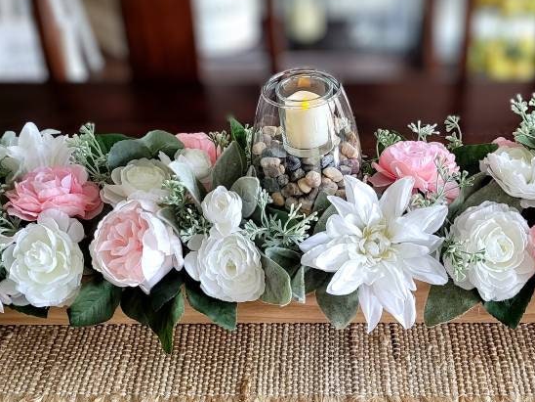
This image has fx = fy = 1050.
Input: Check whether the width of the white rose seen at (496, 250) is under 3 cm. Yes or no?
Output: no
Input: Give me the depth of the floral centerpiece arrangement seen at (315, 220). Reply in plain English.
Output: Roughly 88.5 cm.
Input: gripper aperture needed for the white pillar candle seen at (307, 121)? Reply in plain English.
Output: Approximately 4.0 cm.
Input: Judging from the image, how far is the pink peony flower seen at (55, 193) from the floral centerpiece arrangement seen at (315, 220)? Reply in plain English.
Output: Roughly 21.9 cm in a straight line.
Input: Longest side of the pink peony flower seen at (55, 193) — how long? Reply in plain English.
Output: Looks like 8.0 cm.
